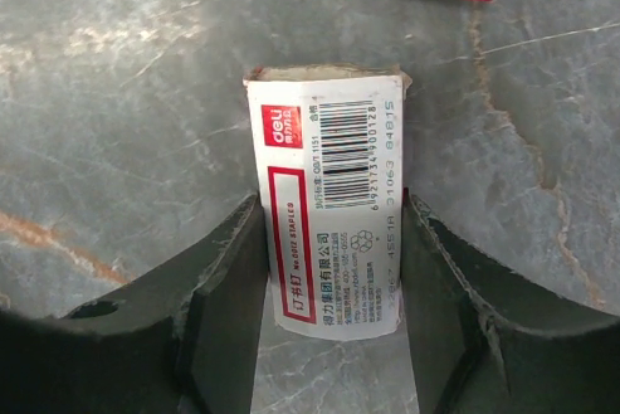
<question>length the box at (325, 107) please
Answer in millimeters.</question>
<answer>69 mm</answer>
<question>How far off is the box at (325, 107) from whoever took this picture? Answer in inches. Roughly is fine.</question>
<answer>5 in</answer>
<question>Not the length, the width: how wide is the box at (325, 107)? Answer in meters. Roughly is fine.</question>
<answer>0.03 m</answer>
